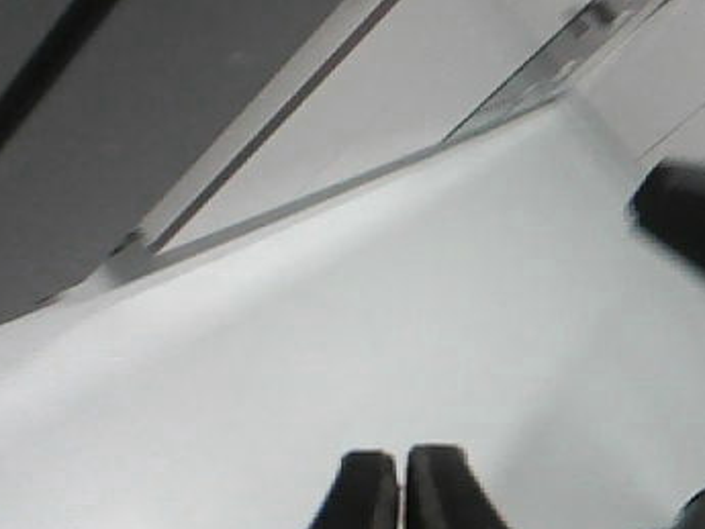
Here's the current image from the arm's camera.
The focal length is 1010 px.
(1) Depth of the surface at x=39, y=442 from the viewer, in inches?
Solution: around 55.0 inches
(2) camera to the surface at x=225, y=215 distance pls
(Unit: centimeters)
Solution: around 182.7 centimeters
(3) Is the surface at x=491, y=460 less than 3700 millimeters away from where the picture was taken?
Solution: yes
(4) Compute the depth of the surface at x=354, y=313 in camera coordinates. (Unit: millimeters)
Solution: around 2051 millimeters
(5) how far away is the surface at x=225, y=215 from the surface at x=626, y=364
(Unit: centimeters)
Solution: around 147.4 centimeters
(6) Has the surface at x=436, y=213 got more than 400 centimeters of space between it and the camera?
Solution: no
